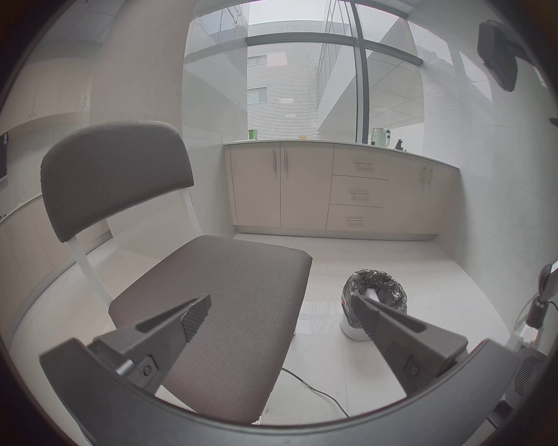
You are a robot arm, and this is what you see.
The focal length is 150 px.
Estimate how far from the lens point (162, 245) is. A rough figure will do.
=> About 90 centimeters.
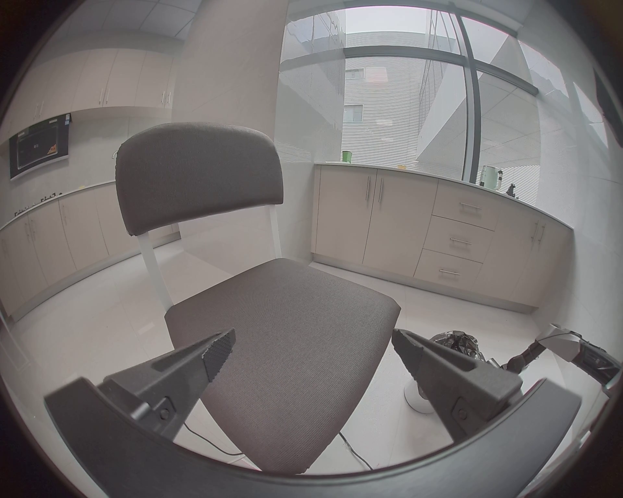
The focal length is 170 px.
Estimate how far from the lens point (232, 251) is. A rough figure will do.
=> About 107 centimeters.
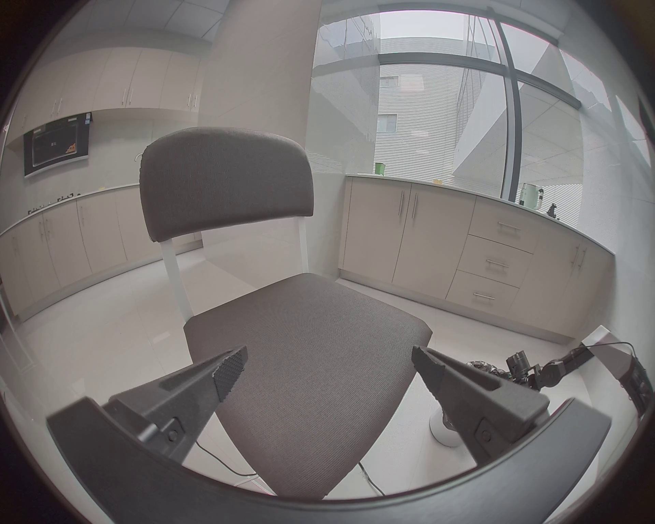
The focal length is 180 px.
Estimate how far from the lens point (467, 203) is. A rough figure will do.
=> About 79 centimeters.
